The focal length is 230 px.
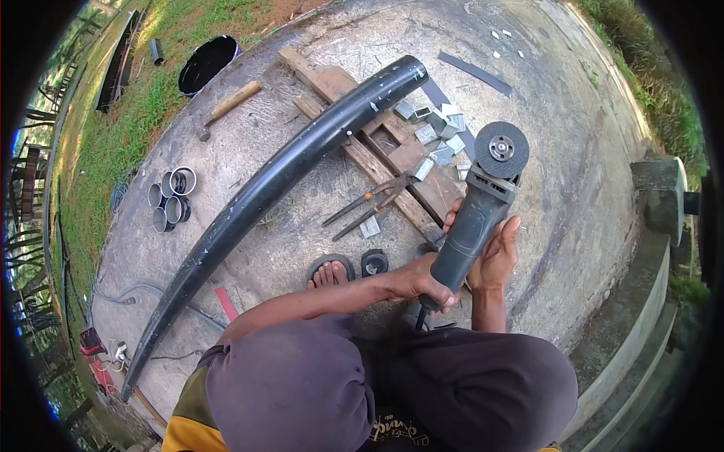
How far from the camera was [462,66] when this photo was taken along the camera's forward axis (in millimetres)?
455

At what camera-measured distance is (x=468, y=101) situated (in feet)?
1.537

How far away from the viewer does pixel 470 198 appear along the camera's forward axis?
264 millimetres

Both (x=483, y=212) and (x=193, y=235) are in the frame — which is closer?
(x=483, y=212)

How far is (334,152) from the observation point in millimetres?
489

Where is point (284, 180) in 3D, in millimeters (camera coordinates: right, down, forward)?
(-133, -83, 379)

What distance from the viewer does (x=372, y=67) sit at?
46.2 centimetres

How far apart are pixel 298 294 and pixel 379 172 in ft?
0.885

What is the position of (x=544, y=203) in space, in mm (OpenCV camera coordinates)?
(498, -70, 487)

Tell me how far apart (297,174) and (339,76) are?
23.9cm

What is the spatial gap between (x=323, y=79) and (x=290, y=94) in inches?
4.11

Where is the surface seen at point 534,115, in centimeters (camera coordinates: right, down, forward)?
(48.8, -32.1, 45.9)

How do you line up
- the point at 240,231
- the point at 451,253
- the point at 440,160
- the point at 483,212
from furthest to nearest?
the point at 440,160 > the point at 240,231 > the point at 451,253 > the point at 483,212

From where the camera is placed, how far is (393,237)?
50.5cm

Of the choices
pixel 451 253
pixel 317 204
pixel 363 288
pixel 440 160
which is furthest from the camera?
pixel 317 204

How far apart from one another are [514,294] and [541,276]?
0.105 m

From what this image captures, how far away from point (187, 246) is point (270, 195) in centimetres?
34.2

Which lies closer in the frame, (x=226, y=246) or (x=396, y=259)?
(x=226, y=246)

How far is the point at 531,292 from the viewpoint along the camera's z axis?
0.508m

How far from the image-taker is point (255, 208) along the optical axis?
1.253 ft

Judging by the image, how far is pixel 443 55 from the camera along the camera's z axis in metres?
0.453

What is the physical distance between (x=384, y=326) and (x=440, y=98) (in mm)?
570

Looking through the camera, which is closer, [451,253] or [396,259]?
[451,253]
